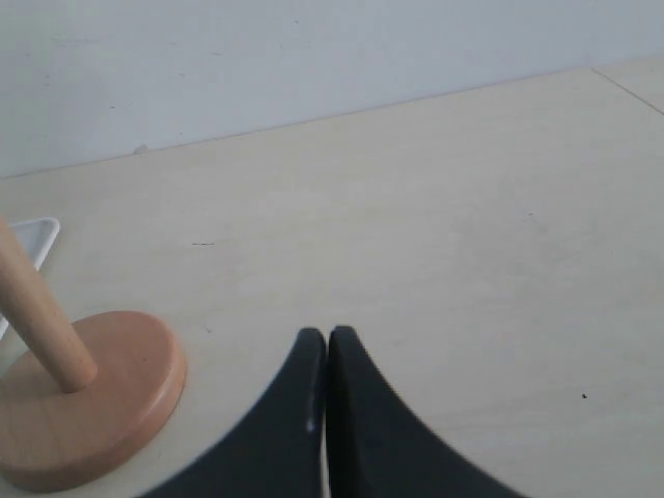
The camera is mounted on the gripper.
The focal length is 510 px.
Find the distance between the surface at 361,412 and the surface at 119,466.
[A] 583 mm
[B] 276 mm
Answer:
[B] 276 mm
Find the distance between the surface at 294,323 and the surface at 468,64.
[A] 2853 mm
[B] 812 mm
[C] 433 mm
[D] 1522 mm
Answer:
[C] 433 mm
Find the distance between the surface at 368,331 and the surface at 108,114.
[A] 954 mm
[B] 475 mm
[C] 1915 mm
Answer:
[B] 475 mm
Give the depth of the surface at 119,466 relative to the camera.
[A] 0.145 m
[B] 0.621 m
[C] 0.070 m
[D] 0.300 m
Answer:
[D] 0.300 m
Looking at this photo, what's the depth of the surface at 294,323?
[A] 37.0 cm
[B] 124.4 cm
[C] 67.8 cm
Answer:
[A] 37.0 cm
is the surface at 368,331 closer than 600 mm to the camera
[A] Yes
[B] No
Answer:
[A] Yes
